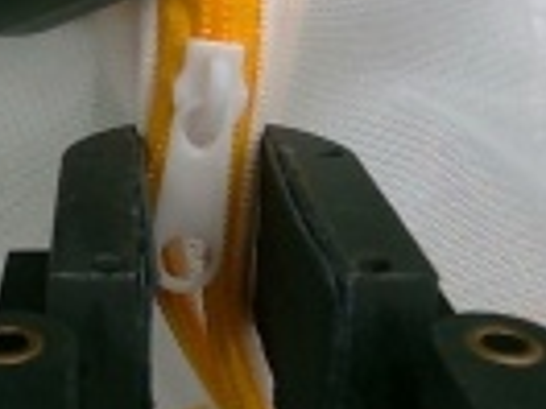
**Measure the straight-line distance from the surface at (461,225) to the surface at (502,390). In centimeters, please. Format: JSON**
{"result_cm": 11.9}

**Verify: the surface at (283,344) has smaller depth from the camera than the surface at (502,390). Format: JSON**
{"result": false}

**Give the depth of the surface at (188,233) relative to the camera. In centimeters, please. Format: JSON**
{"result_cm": 9.3}

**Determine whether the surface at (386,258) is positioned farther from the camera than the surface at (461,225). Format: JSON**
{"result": false}

